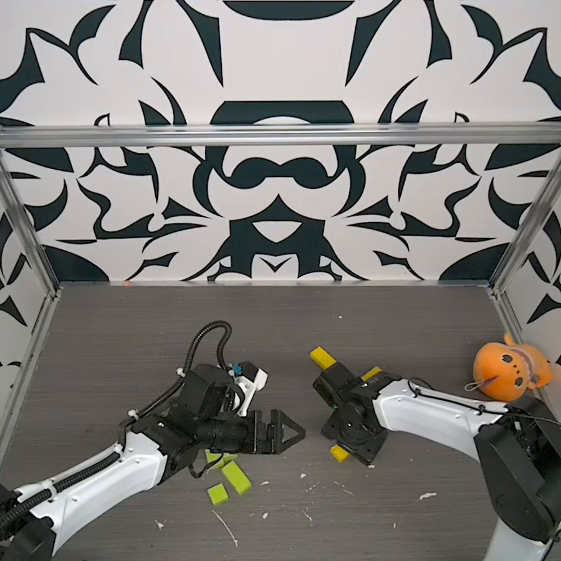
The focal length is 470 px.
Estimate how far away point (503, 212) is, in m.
1.110
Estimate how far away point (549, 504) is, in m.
0.483
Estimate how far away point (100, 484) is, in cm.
51.6
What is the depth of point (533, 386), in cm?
102.9
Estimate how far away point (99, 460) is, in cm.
52.3
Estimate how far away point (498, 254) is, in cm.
121.4
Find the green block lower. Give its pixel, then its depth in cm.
(232, 472), 90.2 cm
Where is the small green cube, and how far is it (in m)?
(217, 492), 0.880 m
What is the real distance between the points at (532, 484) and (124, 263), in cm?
102.8
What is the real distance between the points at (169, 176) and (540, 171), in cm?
80.3
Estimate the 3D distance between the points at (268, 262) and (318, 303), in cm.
17.0
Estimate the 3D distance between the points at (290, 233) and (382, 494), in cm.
63.0
